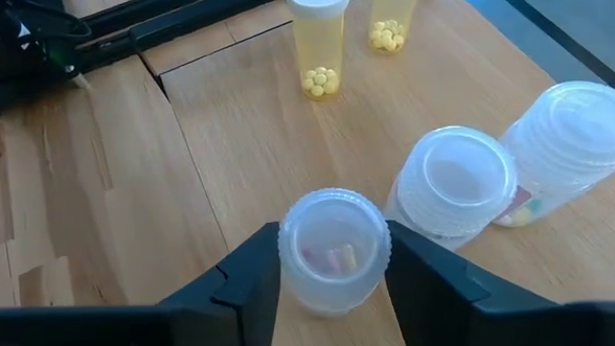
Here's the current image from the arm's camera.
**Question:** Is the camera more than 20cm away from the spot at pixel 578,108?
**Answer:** no

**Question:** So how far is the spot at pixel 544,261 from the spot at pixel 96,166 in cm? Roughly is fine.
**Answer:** Looks like 38cm.

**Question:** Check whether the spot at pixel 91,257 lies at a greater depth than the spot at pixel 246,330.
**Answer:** yes

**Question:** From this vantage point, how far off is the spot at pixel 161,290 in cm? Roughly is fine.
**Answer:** Maybe 29cm.

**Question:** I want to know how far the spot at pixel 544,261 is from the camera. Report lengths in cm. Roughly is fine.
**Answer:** 15cm or so.

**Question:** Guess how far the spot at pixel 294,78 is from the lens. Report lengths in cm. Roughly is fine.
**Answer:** Around 20cm.

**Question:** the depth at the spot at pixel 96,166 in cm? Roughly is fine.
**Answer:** Estimated at 35cm.

